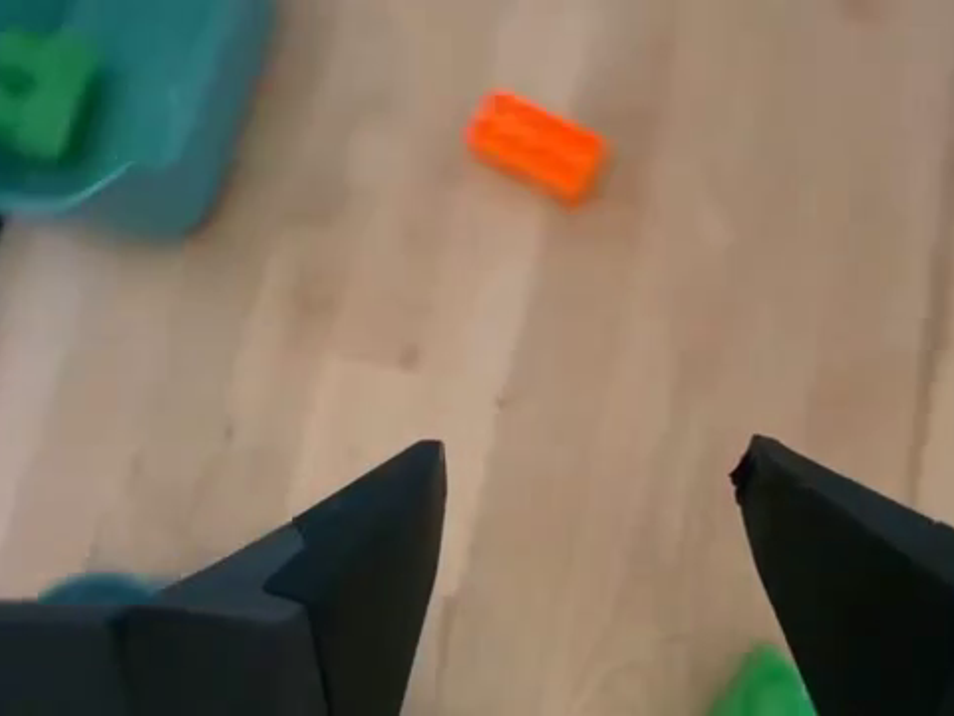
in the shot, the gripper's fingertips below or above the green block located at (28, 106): below
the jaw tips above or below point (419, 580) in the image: above
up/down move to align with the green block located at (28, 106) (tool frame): up: 2.7 in
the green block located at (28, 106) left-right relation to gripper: left
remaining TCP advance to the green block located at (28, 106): 9.7 in
